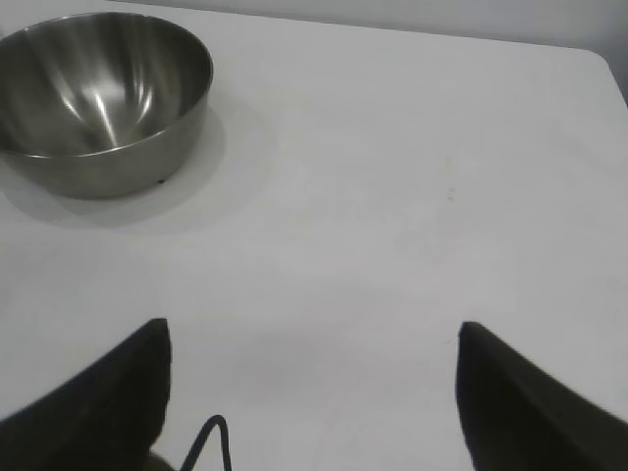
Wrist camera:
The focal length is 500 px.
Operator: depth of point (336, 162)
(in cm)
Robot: roughly 45.6 centimetres
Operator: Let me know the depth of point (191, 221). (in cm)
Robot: roughly 40.2 centimetres
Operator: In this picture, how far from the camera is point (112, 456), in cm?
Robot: roughly 8.9 centimetres
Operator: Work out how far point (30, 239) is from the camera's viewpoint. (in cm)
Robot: roughly 38.2 centimetres
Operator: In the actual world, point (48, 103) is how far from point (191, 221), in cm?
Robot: roughly 17.7 centimetres
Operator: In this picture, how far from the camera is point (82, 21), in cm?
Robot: roughly 44.8 centimetres
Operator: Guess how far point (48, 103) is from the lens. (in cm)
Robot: roughly 44.7 centimetres
